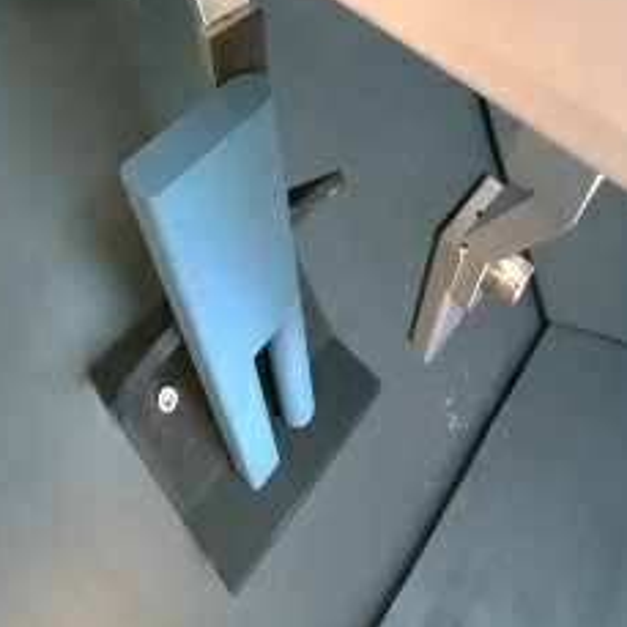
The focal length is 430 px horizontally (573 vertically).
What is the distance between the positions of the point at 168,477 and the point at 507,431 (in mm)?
277

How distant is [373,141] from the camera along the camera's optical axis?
0.973 ft

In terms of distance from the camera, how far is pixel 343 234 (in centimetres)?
28.4

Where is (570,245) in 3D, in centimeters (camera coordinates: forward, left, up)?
(37.8, -22.8, 4.6)

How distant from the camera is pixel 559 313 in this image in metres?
0.40

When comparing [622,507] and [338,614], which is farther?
[622,507]

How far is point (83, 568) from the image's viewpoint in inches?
8.07

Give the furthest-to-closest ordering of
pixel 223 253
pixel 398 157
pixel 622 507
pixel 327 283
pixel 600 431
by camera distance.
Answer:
1. pixel 600 431
2. pixel 622 507
3. pixel 398 157
4. pixel 327 283
5. pixel 223 253

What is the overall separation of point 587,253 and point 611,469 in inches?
5.46

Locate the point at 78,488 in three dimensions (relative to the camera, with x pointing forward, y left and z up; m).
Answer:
(0.203, 0.113, -0.063)

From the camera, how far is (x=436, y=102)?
33.0 centimetres

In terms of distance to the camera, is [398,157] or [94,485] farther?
[398,157]

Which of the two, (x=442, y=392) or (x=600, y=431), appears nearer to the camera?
(x=442, y=392)

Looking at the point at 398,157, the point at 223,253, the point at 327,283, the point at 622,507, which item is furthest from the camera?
the point at 622,507

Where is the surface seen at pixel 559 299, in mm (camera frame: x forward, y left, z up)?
(398, -229, 10)

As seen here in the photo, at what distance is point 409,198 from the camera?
316mm

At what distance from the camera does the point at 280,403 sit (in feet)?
0.77

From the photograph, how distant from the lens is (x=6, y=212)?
18.4 cm

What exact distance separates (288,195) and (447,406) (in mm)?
208

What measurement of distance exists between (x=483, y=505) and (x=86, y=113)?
0.33 m

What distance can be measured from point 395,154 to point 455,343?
12.6 cm

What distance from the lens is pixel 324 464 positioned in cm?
23.5

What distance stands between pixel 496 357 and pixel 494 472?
0.253 feet
